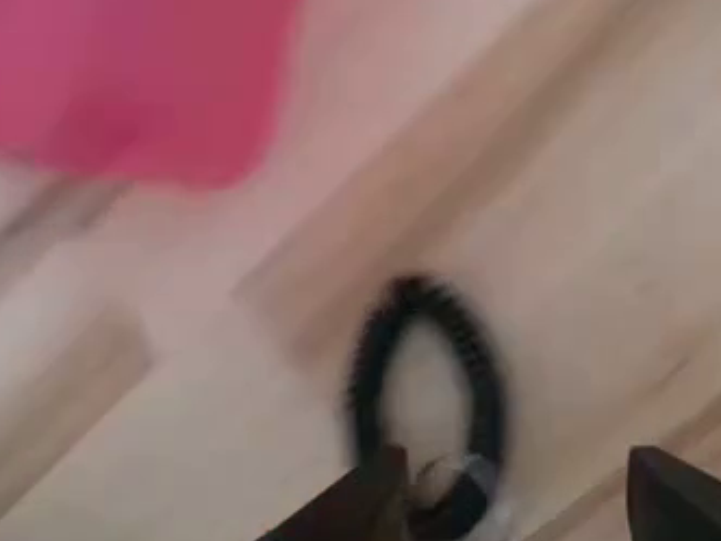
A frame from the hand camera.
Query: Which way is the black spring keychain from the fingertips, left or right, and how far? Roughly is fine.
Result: left 19 millimeters
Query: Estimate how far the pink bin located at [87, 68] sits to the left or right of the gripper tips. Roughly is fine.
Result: left 109 millimeters
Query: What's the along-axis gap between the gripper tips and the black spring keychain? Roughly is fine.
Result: 60 millimeters
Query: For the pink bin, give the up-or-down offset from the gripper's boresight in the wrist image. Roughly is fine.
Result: up 65 millimeters
